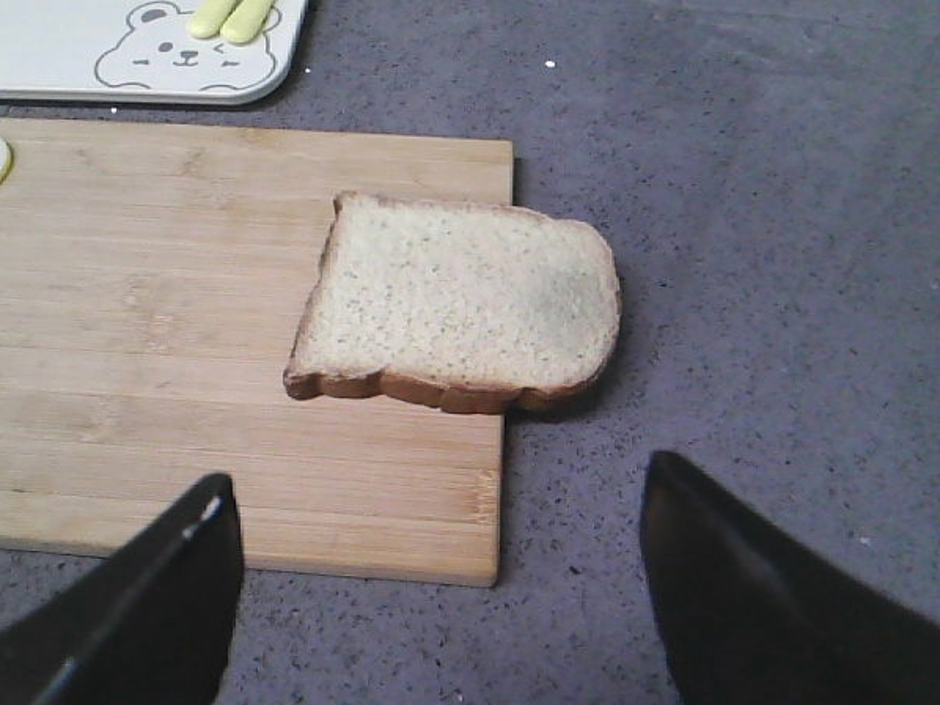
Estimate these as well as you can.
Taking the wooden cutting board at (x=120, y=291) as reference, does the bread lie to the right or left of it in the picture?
right
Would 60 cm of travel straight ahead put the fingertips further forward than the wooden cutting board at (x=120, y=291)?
yes
